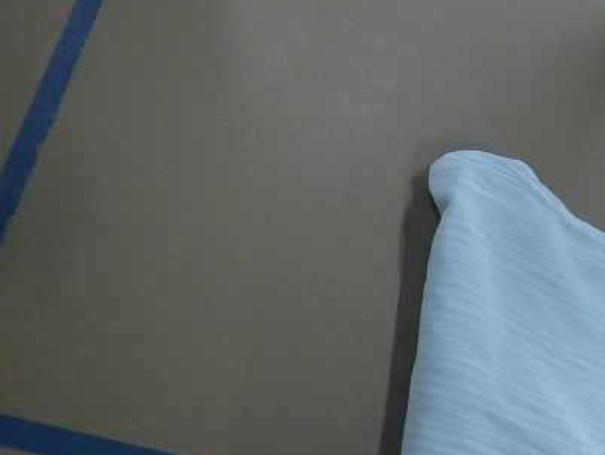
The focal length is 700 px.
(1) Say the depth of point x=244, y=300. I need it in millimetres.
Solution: Point x=244, y=300 sits about 299 millimetres away.
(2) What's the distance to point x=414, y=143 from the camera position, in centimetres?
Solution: About 36.8 centimetres.
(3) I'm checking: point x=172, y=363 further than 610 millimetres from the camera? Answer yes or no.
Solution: No.
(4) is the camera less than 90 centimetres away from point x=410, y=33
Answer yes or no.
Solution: Yes.
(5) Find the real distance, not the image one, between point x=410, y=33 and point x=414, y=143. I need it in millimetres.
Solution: 67 millimetres
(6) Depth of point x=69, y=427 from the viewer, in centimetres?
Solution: It's 25.6 centimetres away.
